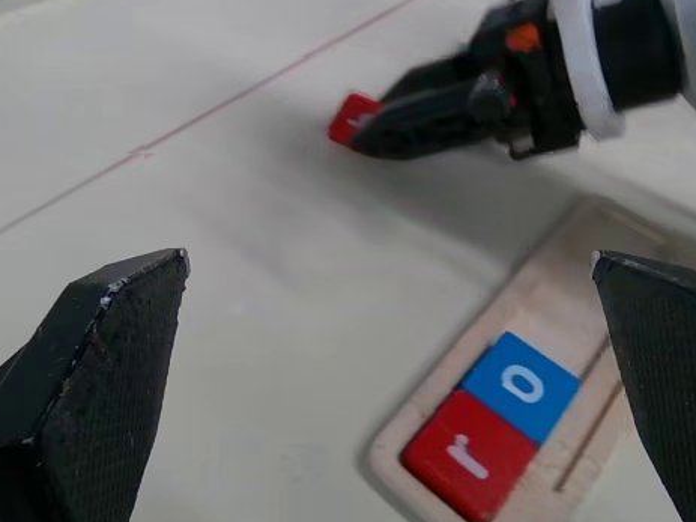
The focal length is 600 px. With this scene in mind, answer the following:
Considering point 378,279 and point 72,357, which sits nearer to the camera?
point 72,357

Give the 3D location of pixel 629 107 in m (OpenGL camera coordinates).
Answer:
(0.105, 0.057, -0.219)

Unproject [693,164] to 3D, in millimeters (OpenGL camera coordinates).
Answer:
(172, 48, -293)

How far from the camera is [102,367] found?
0.226ft

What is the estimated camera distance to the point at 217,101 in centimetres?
28.8

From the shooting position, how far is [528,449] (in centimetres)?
19.0

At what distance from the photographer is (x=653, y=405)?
86 mm

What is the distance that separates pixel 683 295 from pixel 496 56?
0.17m

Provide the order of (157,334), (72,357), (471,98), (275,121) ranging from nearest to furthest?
(72,357)
(157,334)
(471,98)
(275,121)

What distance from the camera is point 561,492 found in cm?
18.6

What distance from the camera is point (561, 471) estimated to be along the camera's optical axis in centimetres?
19.0

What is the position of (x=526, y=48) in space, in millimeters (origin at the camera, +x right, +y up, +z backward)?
(66, 78, -215)

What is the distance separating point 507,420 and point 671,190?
15.7 cm

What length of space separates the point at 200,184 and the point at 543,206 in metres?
0.15

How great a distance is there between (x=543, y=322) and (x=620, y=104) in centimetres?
8.6

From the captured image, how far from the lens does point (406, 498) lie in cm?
18.1

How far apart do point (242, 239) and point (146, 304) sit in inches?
6.16

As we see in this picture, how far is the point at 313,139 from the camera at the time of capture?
10.93 inches

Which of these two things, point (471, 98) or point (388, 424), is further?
point (471, 98)

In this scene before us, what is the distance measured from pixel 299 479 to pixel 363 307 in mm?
68

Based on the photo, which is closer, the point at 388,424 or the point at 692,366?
the point at 692,366

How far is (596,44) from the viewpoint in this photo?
0.21m

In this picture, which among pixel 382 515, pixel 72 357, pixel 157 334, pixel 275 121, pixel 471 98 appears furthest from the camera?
pixel 275 121
